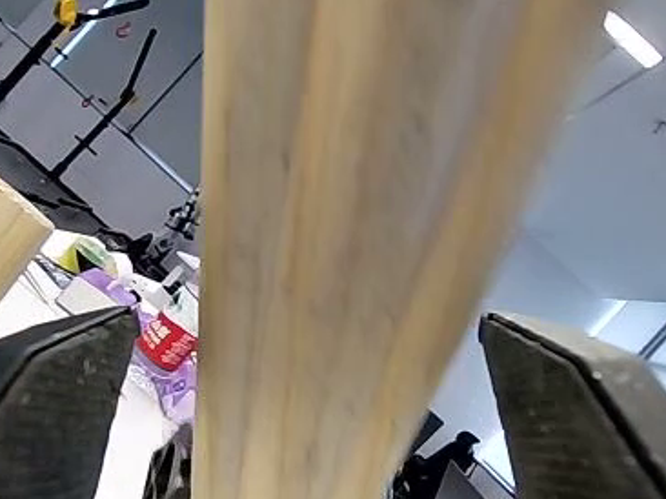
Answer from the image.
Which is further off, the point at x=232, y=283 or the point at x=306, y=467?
the point at x=306, y=467

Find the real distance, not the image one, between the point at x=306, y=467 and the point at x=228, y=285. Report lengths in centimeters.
4.2 cm

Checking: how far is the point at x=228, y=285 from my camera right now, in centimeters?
7.8 cm

